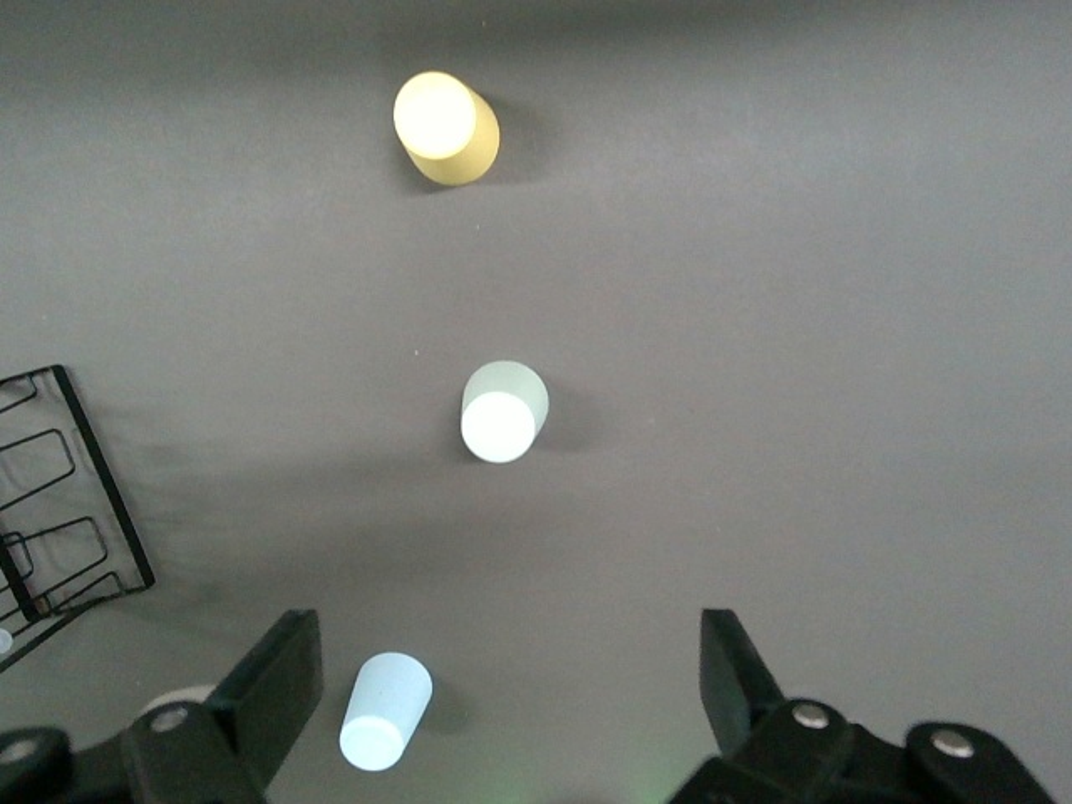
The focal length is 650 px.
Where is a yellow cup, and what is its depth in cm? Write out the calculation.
Pixel: (444, 124)
Opposite edges: (412, 160), (477, 95)
Apparent size = √((477 − 412)² + (160 − 95)²) = 92 px
Actual size ≈ 6.4 cm
Depth = focal length × actual size / apparent size = 650 × 6.4 / 92 = 45.2 cm
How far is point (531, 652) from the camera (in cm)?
63.7
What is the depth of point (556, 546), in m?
0.610
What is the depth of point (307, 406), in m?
0.584
